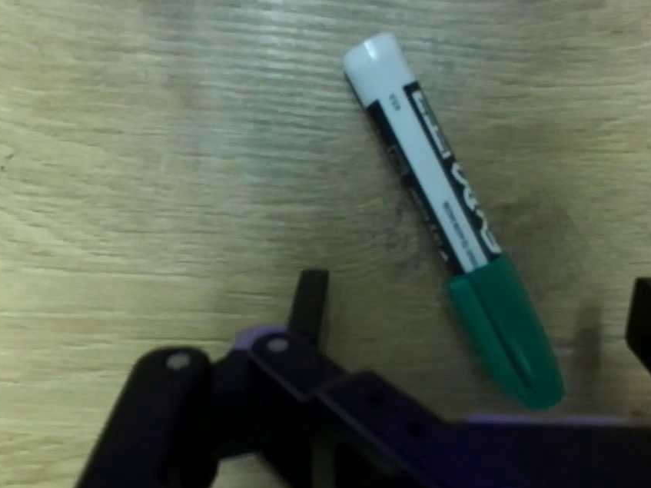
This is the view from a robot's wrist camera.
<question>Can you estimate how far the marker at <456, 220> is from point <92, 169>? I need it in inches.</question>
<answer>About 4.7 inches.</answer>
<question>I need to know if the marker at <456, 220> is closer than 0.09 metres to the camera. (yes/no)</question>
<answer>No.</answer>
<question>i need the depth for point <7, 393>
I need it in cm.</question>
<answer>About 19.7 centimetres.</answer>
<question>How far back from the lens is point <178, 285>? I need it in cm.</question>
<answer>About 19.1 centimetres.</answer>
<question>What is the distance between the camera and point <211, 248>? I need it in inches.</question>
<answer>About 7.5 inches.</answer>
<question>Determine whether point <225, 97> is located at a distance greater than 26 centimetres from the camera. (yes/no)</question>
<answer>No.</answer>
